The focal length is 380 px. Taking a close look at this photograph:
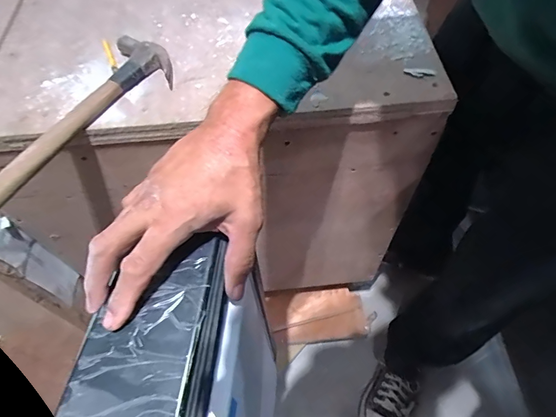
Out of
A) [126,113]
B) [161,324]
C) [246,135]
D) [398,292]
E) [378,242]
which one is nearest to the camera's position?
[161,324]

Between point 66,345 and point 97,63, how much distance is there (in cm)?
49.0

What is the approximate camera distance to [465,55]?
52.4 cm

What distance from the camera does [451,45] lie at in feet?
1.800

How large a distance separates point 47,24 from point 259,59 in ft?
1.427

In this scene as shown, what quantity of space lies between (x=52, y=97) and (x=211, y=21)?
0.240 m

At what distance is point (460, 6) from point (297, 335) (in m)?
0.815

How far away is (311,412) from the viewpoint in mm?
956

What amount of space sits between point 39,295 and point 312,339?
646 millimetres

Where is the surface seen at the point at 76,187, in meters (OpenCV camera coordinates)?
(-0.291, -0.030, 0.561)

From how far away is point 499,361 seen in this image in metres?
0.999

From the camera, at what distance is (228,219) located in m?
0.310

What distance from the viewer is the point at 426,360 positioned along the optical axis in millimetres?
739

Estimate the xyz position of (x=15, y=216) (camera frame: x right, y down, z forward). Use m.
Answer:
(-0.403, 0.012, 0.599)

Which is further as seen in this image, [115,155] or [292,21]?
[115,155]

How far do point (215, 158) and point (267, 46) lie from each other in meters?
0.100

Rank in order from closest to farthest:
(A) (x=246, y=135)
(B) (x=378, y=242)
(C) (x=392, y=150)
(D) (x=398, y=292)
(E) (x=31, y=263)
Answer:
(A) (x=246, y=135) → (C) (x=392, y=150) → (E) (x=31, y=263) → (B) (x=378, y=242) → (D) (x=398, y=292)

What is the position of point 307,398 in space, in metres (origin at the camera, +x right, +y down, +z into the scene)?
(0.076, 0.482, 0.972)

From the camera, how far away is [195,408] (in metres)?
0.268

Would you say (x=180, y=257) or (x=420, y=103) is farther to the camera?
(x=420, y=103)

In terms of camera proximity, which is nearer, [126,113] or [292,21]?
[292,21]

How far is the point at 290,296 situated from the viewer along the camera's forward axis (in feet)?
3.445

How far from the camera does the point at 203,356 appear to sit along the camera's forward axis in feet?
0.929
